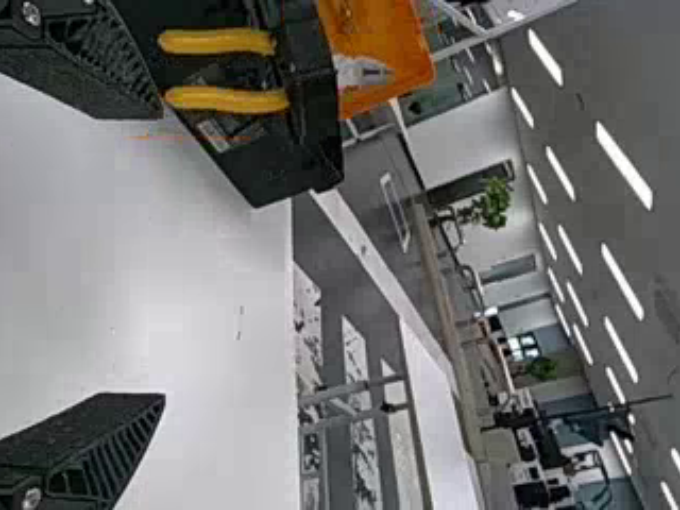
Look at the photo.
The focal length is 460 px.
[request] Let me check the distance from the leafy plant at (491, 202) to the point at (457, 120).
Options: 20.8 ft | 5.9 ft | 11.0 ft
[reply] 5.9 ft
[request] The point at (360, 268) from the point at (122, 213), distance?
Options: 7.0 ft | 11.7 ft
[reply] 11.7 ft
[request] Please report the distance between the lens and the leafy plant at (491, 202).
Options: 46.2 ft | 72.9 ft | 29.3 ft
[reply] 29.3 ft
[request] Find which of the point at (298, 311) and the point at (657, 58) lies farther from the camera.
Options: the point at (657, 58) | the point at (298, 311)
[reply] the point at (657, 58)
